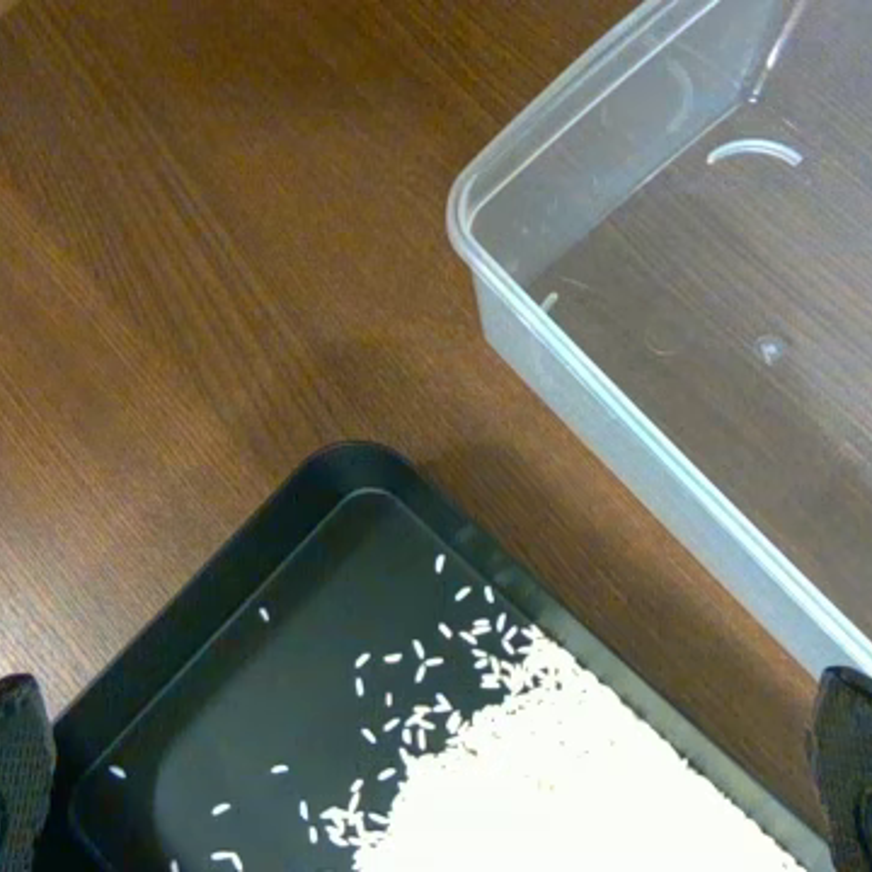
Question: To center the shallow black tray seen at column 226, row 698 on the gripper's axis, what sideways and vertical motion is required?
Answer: It's 7.7 cm left and 14.2 cm down in the gripper's frame.

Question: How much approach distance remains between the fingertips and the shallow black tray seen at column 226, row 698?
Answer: Something like 14.6 cm.

